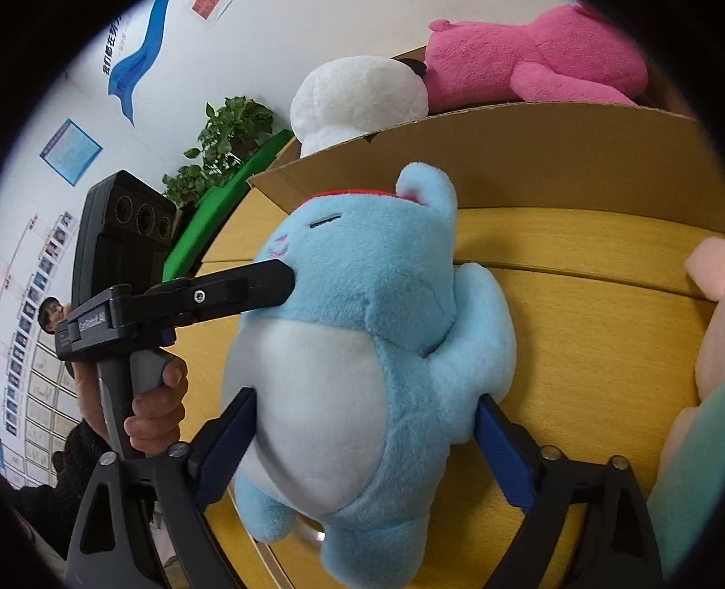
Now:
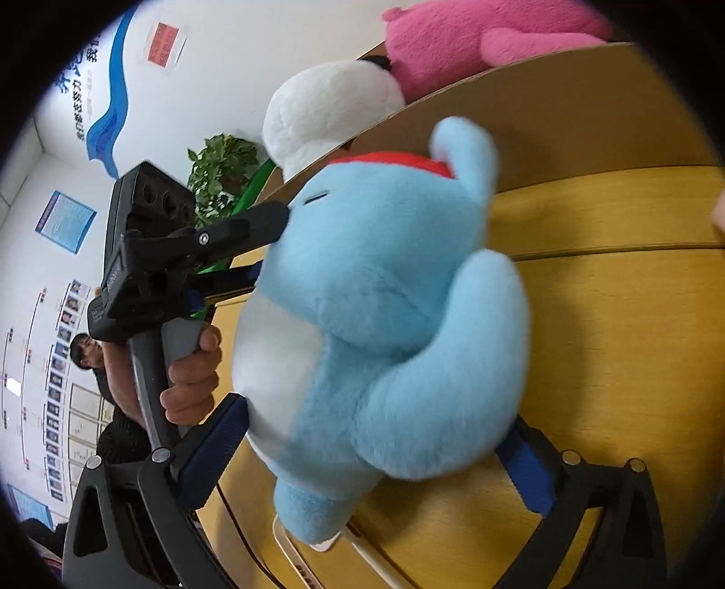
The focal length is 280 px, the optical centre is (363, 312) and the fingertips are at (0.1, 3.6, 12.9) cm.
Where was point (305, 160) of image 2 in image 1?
[325, 141]
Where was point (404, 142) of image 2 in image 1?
[422, 148]
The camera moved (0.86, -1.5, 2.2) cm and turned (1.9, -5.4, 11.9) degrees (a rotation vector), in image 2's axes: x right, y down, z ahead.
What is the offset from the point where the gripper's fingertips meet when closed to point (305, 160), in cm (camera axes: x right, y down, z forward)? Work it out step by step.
Match in image 1: (325, 141)
Lens distortion: too large to triangulate
Estimated depth ≈ 23.7 cm
Right of the camera ≈ -5.6 cm
Down from the camera ≈ -14.7 cm
From the fingertips = (right, down, depth) − fingertips = (-5.6, -14.7, 23.7) − (0.1, 3.6, 12.9) = (-5.7, -18.3, 10.8) cm
Between the fingers? no
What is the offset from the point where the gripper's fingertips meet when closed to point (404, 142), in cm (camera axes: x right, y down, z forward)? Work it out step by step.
Match in image 1: (422, 148)
Lens distortion: too large to triangulate
Estimated depth ≈ 14.5 cm
Right of the camera ≈ 2.5 cm
Down from the camera ≈ -10.3 cm
From the fingertips = (right, down, depth) − fingertips = (2.5, -10.3, 14.5) − (0.1, 3.6, 12.9) = (2.4, -13.9, 1.6) cm
Between the fingers? no
